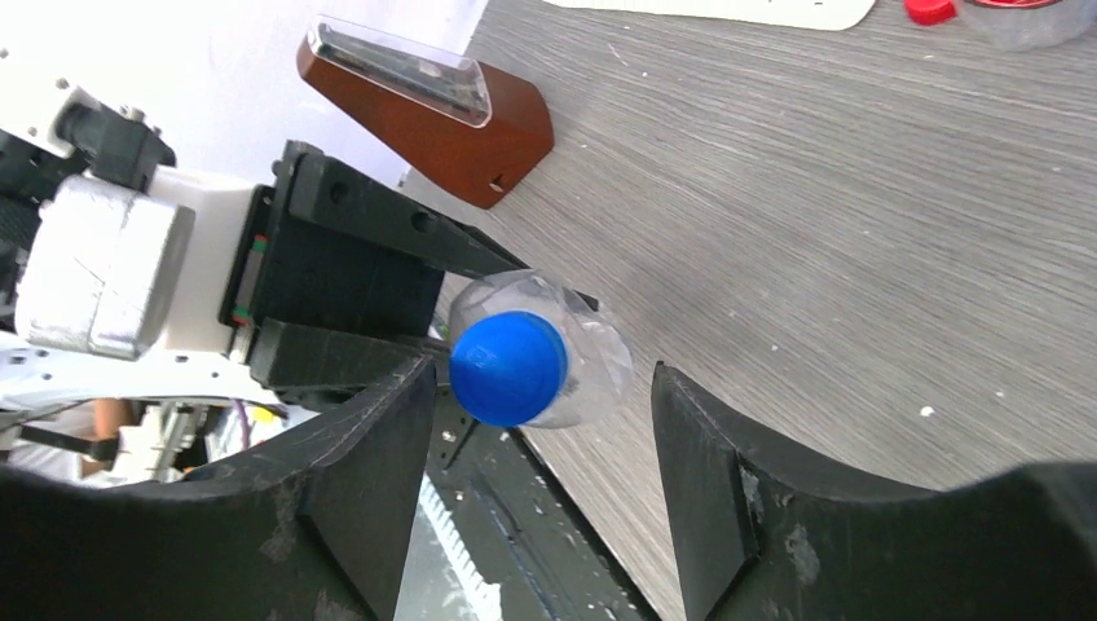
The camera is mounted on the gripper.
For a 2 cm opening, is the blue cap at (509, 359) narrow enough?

no

